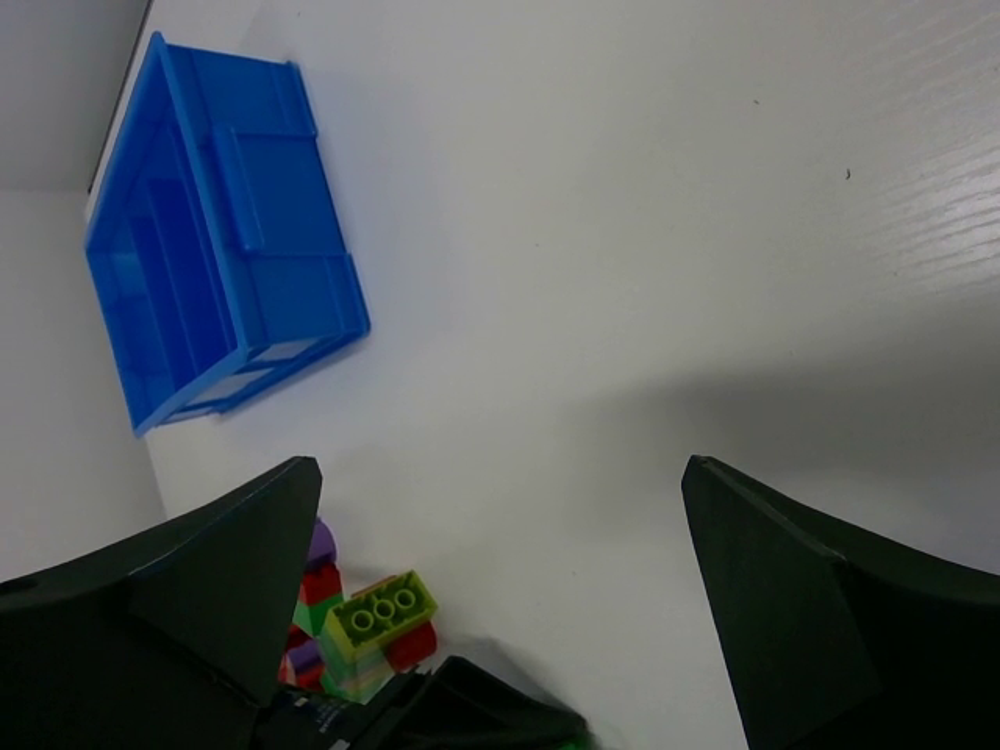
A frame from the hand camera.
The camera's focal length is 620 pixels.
- Please determine whether the bright blue plastic tray at column 224, row 272 exceeds 11 centimeters in straight-line distance from the gripper's fingertips. Yes or no?
- yes
- If the goal is to move the gripper away from the yellow-green curved plastic brick at column 397, row 605, is the correct sideways direction left or right?
- right
- The bright blue plastic tray at column 224, row 272 doesn't move. Which direction in the frame, up or down, does the yellow-green curved plastic brick at column 397, row 605 have to travel to reach it?
- up
- Would the fingertips undershoot the level of the yellow-green curved plastic brick at column 397, row 605 were the gripper moved 4 centimeters forward along its axis? Yes or no?
- yes
